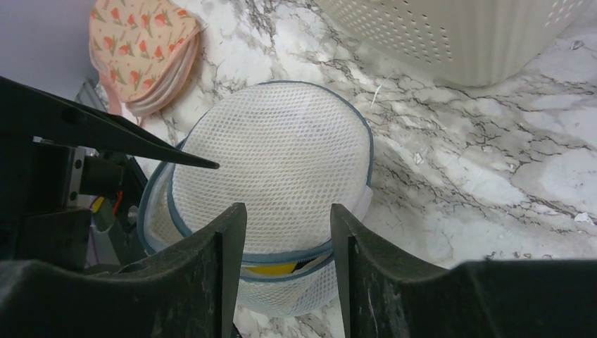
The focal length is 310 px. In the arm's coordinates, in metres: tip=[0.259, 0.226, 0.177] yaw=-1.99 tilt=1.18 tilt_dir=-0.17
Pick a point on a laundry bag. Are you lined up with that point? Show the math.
Laundry bag: at (281, 155)
Going straight down, the gripper lands at: (381, 225)
Error right in the image ≈ -0.048 m
Error up in the image ≈ 0.051 m
Image right, in the arm's axes = (cos(yaw), sin(yaw)) = (cos(-1.99), sin(-1.99)) = (-0.407, -0.913)
Image up, in the arm's axes = (-sin(yaw), cos(yaw)) = (0.913, -0.407)
Move = error right × image right + error up × image up = -0.048 × (-0.407, -0.913) + 0.051 × (0.913, -0.407) = (0.066, 0.023) m
Goal = tip + move = (0.259, 0.226) + (0.066, 0.023) = (0.325, 0.249) m
Length of the move = √(0.066² + 0.023²) = 0.070 m
Lined up (within 0.02 m)? 0.070 ≥ 0.02, so no
